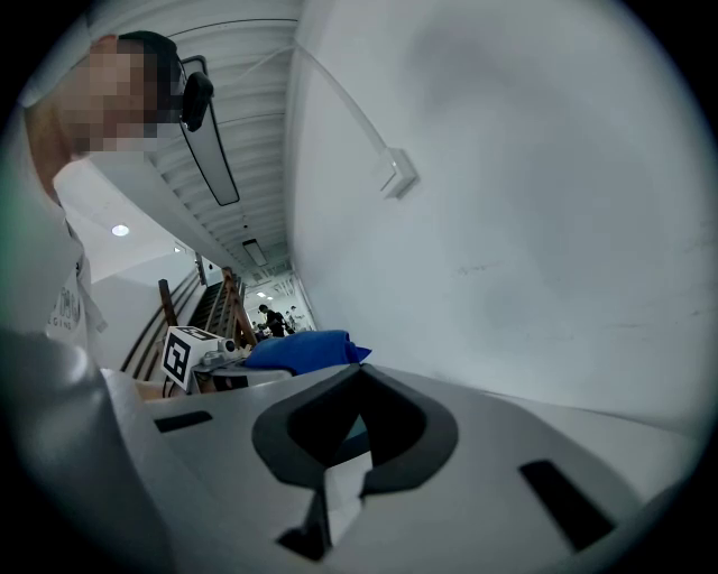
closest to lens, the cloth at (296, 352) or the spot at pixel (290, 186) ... The cloth at (296, 352).
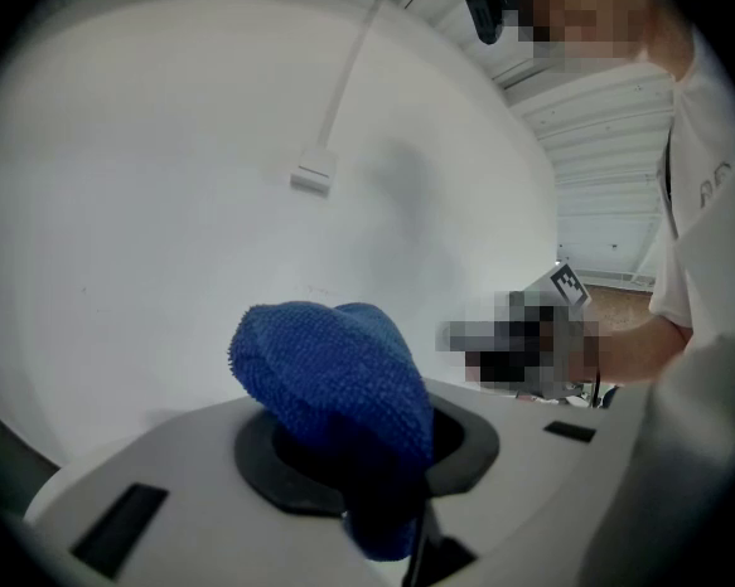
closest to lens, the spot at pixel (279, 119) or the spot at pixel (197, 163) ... The spot at pixel (197, 163).
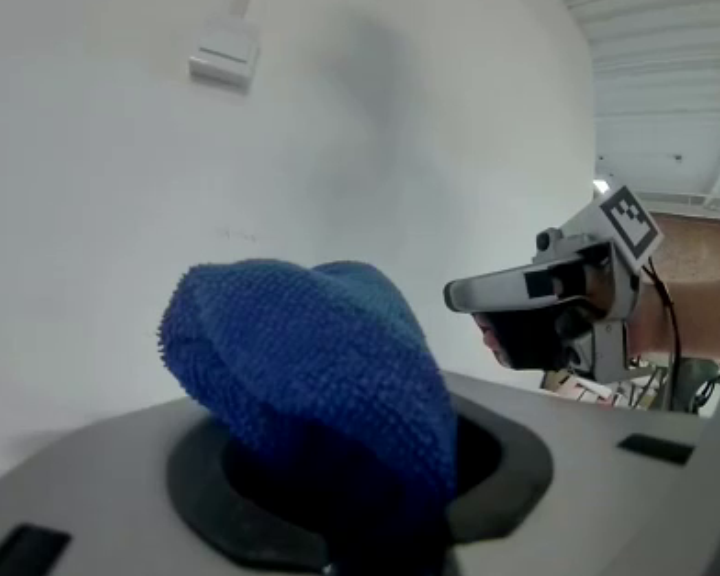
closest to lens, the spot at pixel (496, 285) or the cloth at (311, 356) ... The cloth at (311, 356).
